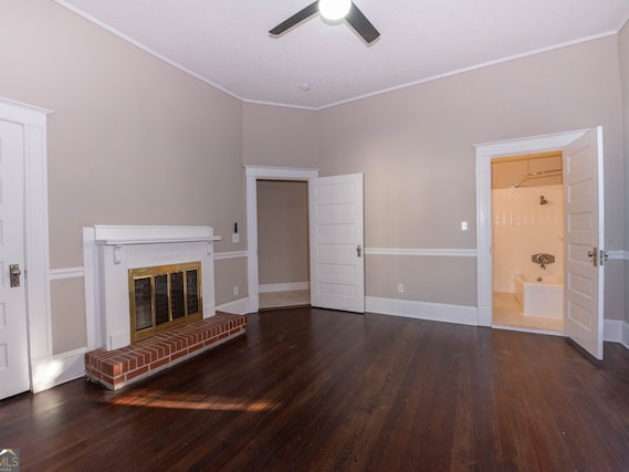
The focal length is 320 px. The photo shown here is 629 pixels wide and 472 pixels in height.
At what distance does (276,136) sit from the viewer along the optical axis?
479 centimetres

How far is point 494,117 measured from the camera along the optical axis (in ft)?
12.7

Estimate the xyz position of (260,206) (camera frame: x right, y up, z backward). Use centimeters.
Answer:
(-114, 62, -655)

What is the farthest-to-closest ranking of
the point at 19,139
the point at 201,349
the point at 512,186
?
the point at 512,186 → the point at 201,349 → the point at 19,139

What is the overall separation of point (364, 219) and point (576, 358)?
275cm

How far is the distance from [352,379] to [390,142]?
3.21 m

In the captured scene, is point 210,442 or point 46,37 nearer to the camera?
point 210,442

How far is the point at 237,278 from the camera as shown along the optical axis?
4495mm

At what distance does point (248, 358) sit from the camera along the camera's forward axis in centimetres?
305

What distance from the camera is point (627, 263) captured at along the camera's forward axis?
10.8 ft

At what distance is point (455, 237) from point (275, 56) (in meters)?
3.07

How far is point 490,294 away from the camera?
3.96 m

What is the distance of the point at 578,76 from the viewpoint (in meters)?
3.47

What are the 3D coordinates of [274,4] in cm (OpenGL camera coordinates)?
(-35, 199, -272)

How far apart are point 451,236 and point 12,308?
4.47 m

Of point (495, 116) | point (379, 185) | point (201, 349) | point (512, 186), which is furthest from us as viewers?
point (512, 186)

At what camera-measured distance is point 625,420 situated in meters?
2.07

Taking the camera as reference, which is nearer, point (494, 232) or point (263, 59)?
point (263, 59)

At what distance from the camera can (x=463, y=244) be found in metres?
4.07

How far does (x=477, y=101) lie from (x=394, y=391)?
3.52 m

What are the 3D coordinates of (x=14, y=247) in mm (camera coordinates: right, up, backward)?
(-2275, -85, -2312)

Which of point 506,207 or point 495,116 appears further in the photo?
point 506,207

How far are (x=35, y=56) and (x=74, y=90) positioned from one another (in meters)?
0.31
